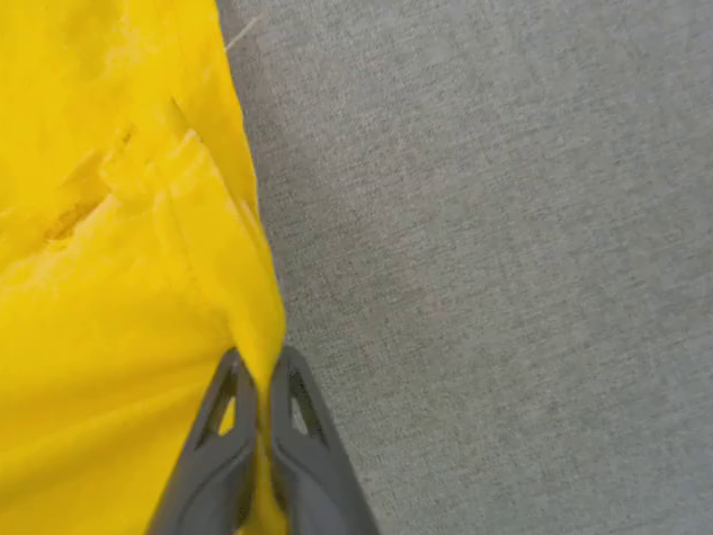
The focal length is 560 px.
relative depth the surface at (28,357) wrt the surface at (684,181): -3.9 centimetres
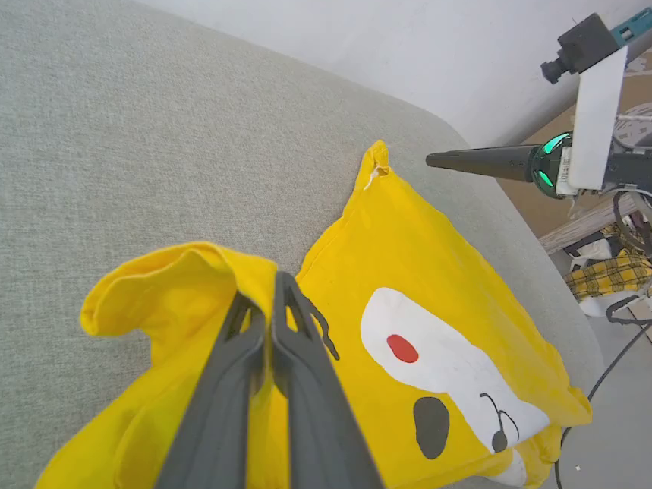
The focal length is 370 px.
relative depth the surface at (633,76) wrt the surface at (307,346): 82.1 centimetres
